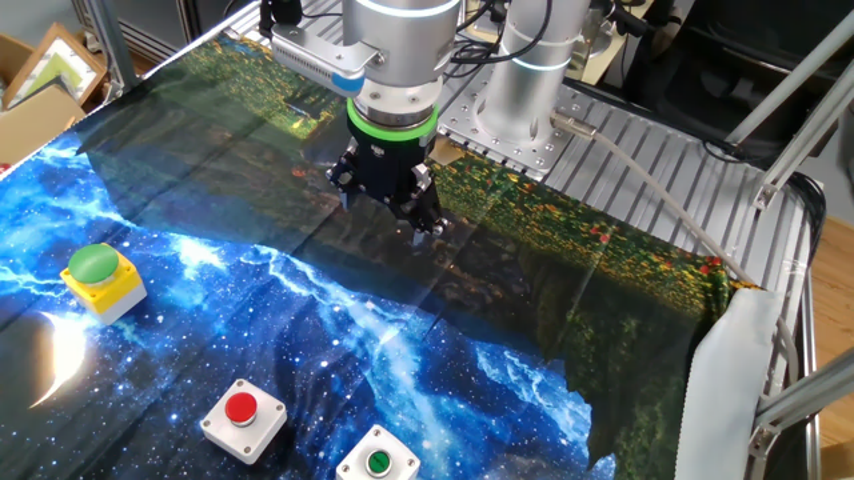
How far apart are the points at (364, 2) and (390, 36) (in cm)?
3.2
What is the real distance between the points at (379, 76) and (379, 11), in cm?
6.0
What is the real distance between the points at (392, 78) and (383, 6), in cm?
6.6
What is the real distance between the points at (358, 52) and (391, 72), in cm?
3.3
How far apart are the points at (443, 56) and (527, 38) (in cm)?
50.9
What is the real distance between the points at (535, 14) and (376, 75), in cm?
52.5
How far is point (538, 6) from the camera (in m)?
0.94
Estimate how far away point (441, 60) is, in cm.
52.7
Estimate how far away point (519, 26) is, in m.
0.98
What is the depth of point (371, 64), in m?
0.52
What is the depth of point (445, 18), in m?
0.49
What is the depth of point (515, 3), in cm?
97.8
